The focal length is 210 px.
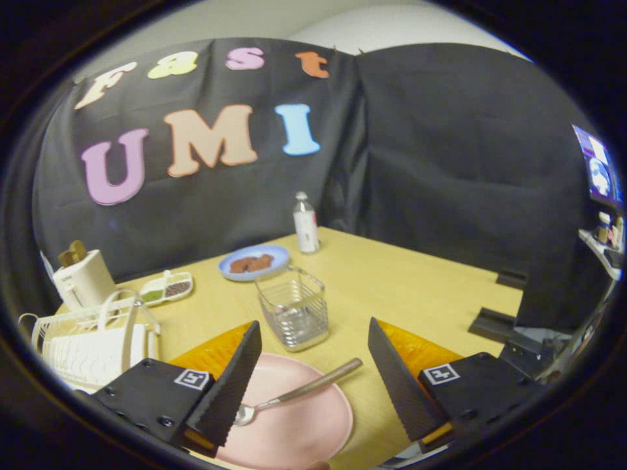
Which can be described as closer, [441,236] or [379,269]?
[379,269]

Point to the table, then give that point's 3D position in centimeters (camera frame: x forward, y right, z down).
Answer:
[417,287], at (38.4, 20.9, 12.0)

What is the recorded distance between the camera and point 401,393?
64 millimetres

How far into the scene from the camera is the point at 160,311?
37.4 cm

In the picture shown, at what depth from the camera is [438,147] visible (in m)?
0.806

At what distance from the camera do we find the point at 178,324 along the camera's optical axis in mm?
327

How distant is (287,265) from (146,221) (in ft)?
2.015

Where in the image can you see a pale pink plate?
[293, 418]

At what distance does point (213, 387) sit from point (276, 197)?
0.935 metres

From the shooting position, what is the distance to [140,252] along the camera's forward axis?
0.656 m

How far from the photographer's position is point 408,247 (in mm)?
1098

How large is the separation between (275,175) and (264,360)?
2.849 feet

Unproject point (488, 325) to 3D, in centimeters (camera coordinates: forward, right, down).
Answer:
(20.3, 25.6, 14.7)

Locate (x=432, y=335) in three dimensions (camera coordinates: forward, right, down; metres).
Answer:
(0.243, 0.174, 0.167)

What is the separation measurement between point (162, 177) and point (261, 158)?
1.452ft

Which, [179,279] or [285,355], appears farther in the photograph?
[179,279]

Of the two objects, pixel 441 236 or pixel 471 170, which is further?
pixel 441 236

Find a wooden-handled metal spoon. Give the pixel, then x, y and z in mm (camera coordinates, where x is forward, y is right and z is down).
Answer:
(295, 391), at (166, -20, 189)

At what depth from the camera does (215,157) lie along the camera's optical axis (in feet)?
2.517

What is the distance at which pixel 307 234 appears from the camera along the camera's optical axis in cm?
64.3
